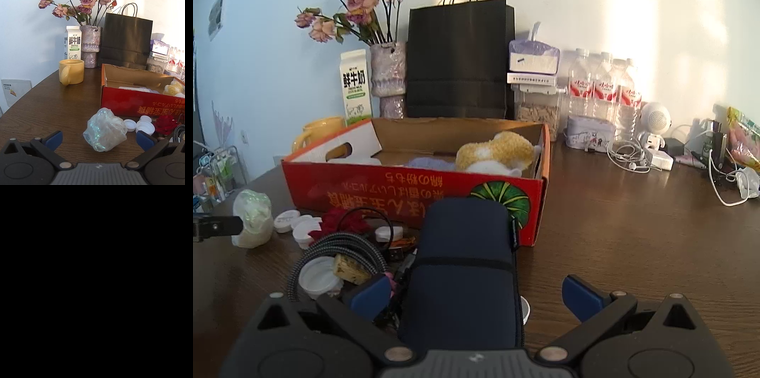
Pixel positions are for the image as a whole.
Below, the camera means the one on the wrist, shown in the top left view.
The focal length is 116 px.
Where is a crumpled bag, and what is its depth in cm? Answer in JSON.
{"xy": [105, 133], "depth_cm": 15.3}
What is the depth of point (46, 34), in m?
0.626
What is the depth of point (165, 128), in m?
0.198
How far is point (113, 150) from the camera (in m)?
0.185
